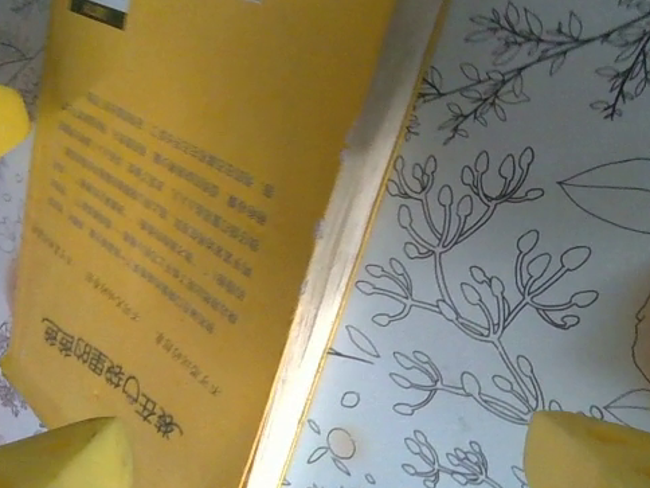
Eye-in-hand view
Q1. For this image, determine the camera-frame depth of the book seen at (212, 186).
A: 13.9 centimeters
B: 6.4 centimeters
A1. A: 13.9 centimeters

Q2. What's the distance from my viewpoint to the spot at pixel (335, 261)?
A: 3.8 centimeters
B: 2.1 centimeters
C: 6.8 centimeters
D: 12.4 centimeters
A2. D: 12.4 centimeters

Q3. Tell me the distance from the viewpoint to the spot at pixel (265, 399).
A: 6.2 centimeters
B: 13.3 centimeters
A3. B: 13.3 centimeters

